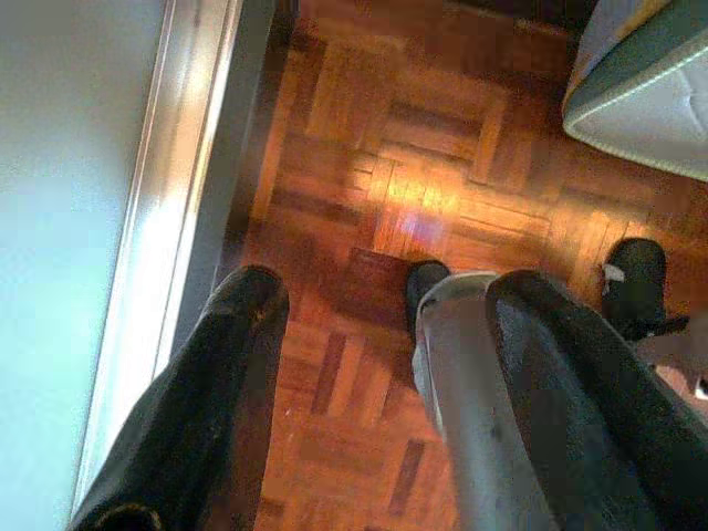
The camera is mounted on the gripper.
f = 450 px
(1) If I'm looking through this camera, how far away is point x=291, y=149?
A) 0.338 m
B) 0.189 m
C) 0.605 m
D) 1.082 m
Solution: C
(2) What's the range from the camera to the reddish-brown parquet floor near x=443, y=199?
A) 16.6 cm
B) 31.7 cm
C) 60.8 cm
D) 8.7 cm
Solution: C
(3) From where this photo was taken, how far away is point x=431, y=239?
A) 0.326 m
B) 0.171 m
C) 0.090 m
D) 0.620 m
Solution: D
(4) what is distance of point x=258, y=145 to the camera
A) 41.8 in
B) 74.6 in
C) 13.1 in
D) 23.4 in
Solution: D
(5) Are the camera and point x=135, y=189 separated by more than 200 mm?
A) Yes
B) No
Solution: A
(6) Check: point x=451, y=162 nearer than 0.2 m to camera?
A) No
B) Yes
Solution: A
